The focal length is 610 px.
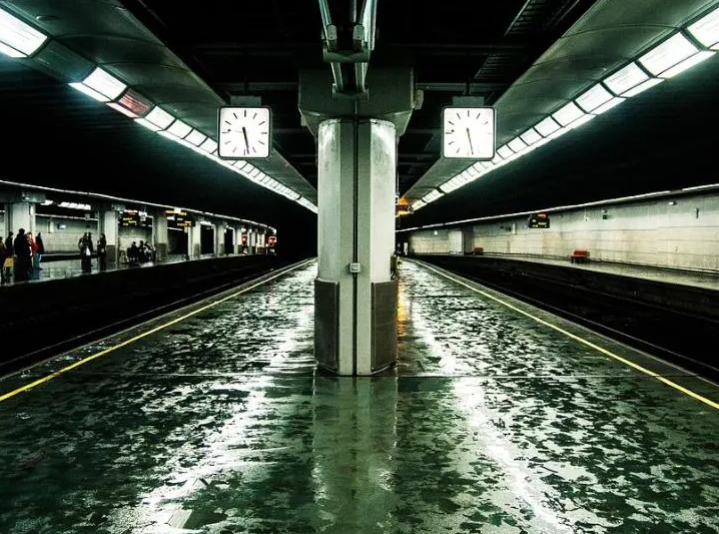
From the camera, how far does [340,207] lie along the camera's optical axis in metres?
8.48

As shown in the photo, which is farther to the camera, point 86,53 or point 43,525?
point 86,53

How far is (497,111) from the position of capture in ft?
37.3

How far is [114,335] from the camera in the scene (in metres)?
12.1

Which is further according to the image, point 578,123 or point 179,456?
point 578,123

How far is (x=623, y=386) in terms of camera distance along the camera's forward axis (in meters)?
8.06

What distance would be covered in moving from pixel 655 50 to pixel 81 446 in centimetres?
783

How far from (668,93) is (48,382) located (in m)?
11.0

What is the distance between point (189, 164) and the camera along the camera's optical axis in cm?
2063

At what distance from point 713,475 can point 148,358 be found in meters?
7.74

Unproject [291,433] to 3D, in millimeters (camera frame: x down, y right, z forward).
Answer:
(1567, -642, 5810)

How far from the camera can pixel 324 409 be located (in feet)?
22.0

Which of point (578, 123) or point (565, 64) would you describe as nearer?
point (565, 64)

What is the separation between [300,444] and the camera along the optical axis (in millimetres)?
5489

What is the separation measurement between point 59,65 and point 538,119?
8613 mm

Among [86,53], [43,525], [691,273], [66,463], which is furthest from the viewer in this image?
[691,273]

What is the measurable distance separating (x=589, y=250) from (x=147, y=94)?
103 feet

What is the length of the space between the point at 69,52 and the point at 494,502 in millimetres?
7137

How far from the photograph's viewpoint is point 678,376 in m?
8.63

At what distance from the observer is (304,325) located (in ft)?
44.0

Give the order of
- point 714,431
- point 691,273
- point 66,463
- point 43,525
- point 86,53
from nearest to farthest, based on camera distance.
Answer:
point 43,525
point 66,463
point 714,431
point 86,53
point 691,273

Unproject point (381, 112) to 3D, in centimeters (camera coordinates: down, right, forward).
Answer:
(-214, 30, 844)

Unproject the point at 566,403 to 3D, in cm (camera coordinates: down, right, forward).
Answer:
(156, 237, 713)
